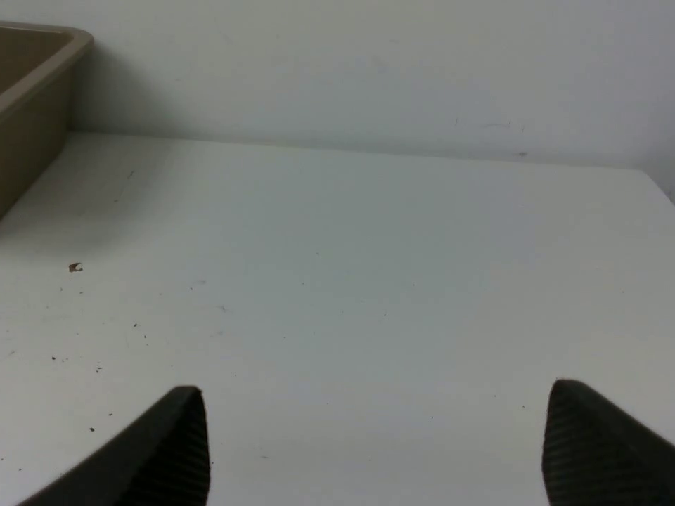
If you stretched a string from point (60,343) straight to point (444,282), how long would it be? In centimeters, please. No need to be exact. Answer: 23 cm
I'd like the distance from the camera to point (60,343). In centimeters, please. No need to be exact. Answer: 35 cm
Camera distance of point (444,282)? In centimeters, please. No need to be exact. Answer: 42 cm
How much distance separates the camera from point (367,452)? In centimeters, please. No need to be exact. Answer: 30 cm
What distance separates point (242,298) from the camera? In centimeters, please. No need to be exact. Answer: 40 cm
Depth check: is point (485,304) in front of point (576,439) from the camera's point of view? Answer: No
